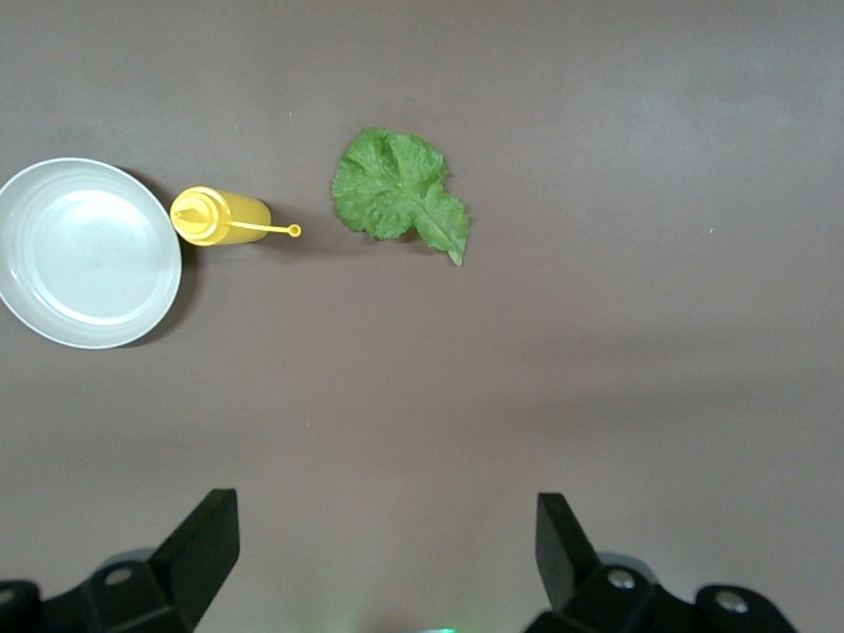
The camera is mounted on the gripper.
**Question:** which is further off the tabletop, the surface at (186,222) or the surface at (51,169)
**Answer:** the surface at (186,222)

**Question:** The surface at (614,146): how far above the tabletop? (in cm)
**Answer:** 0.0 cm

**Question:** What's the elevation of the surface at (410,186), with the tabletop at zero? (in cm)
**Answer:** 1.6 cm

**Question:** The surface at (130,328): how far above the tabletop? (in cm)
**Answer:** 1.5 cm

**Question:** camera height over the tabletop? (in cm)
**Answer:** 56.9 cm

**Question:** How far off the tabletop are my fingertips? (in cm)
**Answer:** 41.8 cm

